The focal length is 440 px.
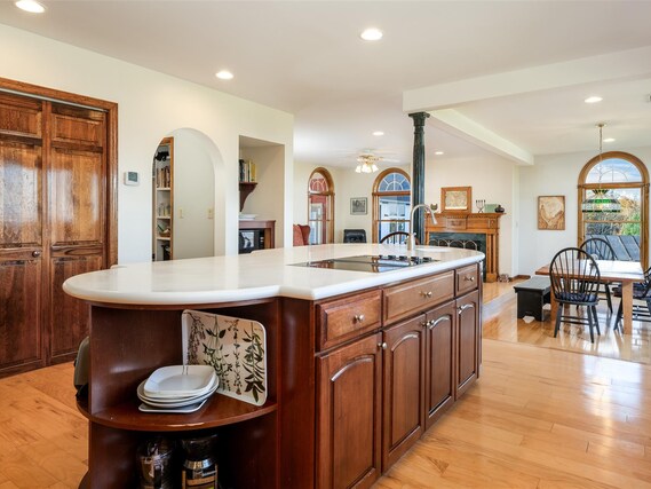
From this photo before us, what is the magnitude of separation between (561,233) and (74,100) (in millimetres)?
8094

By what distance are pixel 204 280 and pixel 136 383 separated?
1.41ft

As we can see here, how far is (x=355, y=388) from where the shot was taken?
158 cm

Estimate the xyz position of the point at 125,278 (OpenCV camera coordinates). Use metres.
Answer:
(-0.69, 0.12, 1.50)

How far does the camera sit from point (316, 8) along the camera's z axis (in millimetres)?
2767

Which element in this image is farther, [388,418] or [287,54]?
[287,54]

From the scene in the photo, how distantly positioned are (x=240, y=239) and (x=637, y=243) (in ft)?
22.3

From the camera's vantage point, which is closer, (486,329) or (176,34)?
(176,34)

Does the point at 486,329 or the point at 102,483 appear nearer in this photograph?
the point at 102,483

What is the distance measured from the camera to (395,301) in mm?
1815

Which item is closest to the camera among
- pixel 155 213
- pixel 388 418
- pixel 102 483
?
pixel 102 483

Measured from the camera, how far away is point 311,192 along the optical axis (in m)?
10.0

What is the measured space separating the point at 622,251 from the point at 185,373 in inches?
331

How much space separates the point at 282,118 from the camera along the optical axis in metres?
5.27

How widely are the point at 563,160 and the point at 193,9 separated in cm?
752

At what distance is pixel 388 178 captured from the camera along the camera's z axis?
33.6 ft

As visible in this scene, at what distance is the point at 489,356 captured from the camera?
3703mm

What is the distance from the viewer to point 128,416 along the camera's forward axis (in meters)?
1.35

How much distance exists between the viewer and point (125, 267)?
1854 mm

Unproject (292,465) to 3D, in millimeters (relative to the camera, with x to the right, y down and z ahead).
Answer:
(-109, 718, 1433)

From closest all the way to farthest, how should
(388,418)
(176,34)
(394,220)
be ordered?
(388,418), (176,34), (394,220)

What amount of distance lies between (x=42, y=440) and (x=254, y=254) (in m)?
1.43

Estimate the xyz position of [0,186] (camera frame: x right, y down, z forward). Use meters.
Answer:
(-2.20, -0.39, 2.91)
